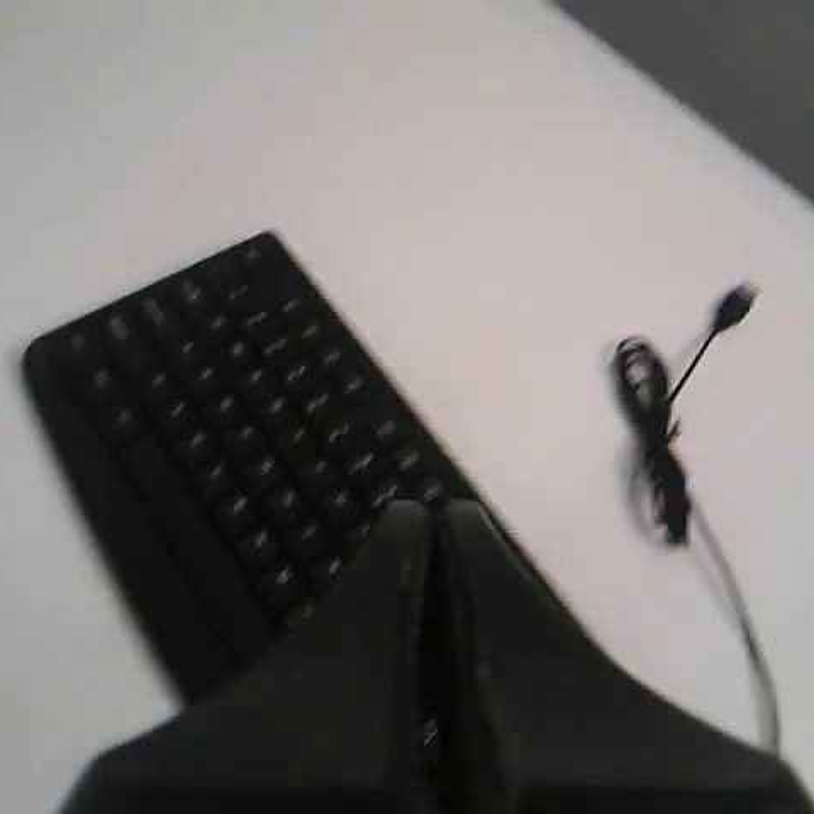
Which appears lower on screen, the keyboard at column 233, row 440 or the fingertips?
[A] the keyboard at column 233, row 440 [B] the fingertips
[B] the fingertips
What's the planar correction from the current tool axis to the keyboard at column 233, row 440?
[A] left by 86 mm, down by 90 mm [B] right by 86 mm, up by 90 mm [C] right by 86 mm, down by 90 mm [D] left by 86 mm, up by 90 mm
[A] left by 86 mm, down by 90 mm
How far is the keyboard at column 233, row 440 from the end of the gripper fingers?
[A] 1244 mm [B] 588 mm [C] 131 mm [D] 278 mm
[D] 278 mm
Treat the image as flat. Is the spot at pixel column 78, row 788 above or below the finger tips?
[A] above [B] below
[B] below
